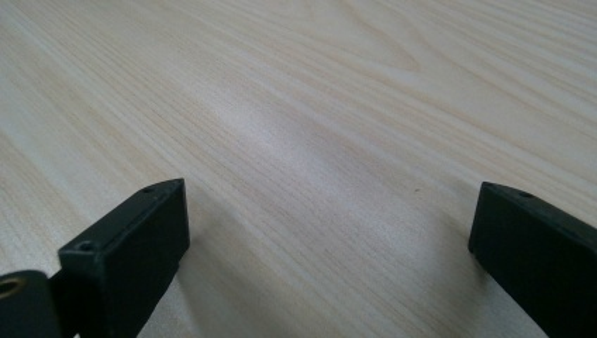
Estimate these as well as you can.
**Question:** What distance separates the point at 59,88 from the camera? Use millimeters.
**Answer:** 132 millimeters

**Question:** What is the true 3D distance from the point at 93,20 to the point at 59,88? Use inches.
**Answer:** 1.7 inches

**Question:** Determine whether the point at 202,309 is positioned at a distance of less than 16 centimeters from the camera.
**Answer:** yes

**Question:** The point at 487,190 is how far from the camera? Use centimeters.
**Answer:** 7.8 centimeters

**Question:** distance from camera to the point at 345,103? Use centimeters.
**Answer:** 12.6 centimeters

